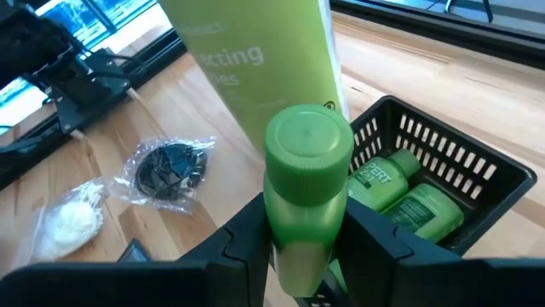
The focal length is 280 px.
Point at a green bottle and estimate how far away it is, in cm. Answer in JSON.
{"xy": [300, 205], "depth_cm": 7.1}
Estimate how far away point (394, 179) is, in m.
0.203
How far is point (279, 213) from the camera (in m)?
0.074
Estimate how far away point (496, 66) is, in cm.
27.0
